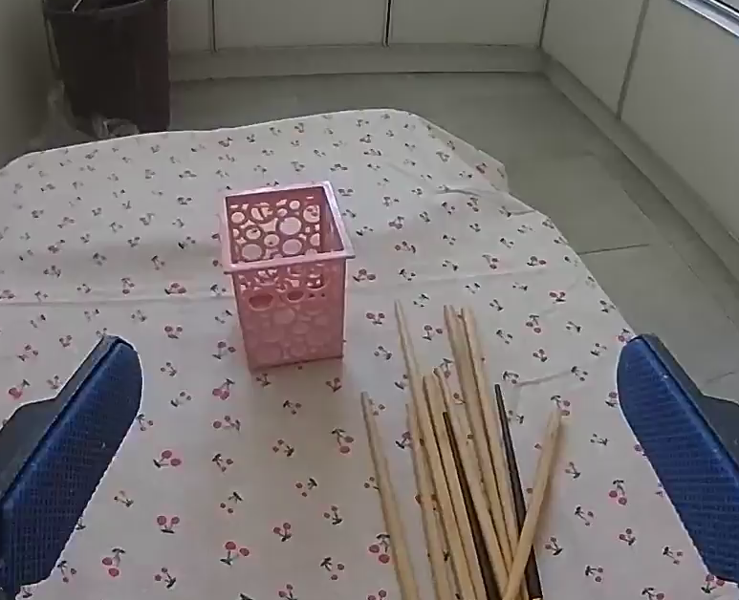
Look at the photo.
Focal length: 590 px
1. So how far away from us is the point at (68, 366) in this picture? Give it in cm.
38.8 centimeters
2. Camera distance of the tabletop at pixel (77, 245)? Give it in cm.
47.4 centimeters
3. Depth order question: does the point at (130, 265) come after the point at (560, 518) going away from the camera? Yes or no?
yes
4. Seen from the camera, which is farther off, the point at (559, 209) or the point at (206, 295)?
the point at (559, 209)
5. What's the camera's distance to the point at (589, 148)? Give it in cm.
117.0 centimeters
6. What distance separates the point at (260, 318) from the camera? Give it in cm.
37.3 centimeters
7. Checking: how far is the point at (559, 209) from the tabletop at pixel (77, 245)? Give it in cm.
80.7 centimeters
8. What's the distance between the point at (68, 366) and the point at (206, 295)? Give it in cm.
12.3 centimeters
